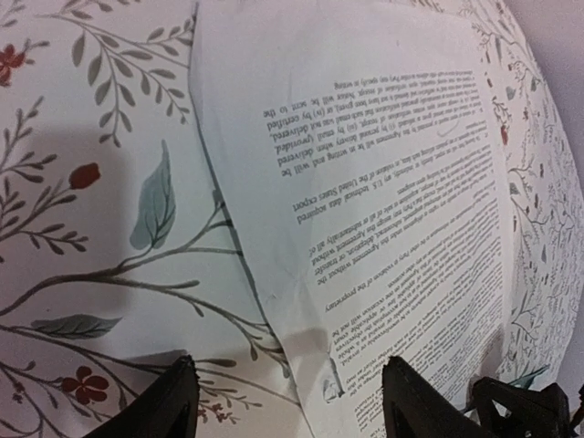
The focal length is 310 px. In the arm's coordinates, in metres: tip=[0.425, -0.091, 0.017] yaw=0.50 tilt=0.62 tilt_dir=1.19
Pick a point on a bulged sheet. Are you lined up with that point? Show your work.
Bulged sheet: pixel (349, 131)
Spot straight below the gripper: (266, 352)
Gap right in the image: about 0.038 m
Gap up in the image: about 0.084 m
Image right, in the arm's axes = (cos(yaw), sin(yaw)) = (cos(0.50), sin(0.50)) = (0.878, 0.479)
Image up, in the arm's axes = (-sin(yaw), cos(yaw)) = (-0.479, 0.878)
Move = gap right * image right + gap up * image up = 0.038 * (0.878, 0.479) + 0.084 * (-0.479, 0.878) = (-0.007, 0.092) m
Target = tip + move = (0.425, -0.091) + (-0.007, 0.092) = (0.418, 0.001) m
Distance to move = sqrt((-0.007)^2 + 0.092^2) = 0.092 m
Lined up (within 0.02 m)? 0.092 >= 0.02, so no
